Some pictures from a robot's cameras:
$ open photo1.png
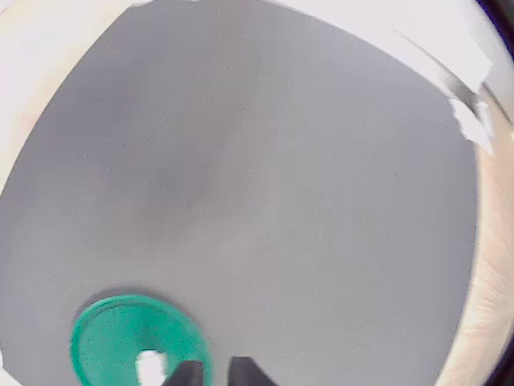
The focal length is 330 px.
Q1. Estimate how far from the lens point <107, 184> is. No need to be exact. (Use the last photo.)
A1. 184 mm

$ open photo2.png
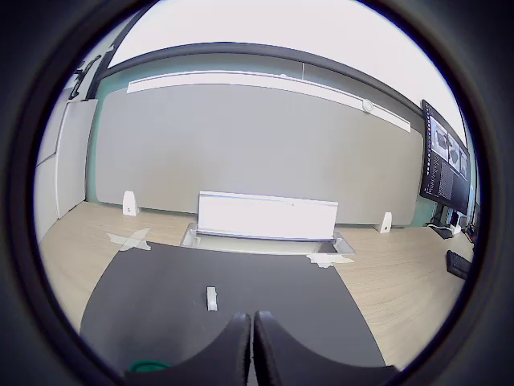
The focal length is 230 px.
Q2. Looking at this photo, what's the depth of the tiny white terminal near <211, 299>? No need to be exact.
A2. 250 mm

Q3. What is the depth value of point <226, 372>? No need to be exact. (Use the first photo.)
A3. 160 mm

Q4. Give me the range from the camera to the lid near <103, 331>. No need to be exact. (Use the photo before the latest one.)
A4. 153 mm

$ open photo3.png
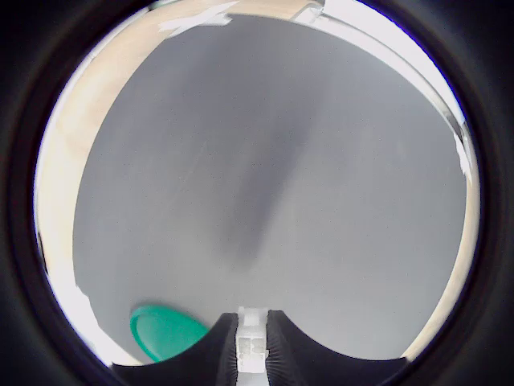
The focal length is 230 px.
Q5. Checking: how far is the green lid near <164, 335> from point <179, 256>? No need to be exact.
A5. 71 mm

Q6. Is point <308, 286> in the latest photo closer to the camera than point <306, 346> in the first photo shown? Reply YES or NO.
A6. YES

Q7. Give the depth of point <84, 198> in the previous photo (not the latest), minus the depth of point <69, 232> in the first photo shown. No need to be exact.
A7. 325 mm

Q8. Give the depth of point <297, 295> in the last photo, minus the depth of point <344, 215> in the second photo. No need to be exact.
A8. -418 mm

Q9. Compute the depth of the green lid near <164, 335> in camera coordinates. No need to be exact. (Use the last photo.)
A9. 118 mm

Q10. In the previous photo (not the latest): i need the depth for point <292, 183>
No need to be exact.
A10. 500 mm

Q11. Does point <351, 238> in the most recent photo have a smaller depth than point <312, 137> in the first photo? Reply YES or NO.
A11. YES

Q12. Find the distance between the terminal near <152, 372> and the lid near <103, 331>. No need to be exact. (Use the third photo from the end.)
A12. 37 mm

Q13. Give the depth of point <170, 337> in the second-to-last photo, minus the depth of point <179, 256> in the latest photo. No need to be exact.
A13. 57 mm

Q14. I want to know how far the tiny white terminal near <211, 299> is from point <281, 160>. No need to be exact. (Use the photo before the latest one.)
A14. 328 mm

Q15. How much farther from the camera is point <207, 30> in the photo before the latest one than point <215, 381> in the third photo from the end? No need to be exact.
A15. 177 mm

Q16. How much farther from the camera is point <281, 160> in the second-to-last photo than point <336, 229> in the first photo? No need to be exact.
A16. 282 mm

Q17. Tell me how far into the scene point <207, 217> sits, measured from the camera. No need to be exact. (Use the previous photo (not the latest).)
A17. 494 mm

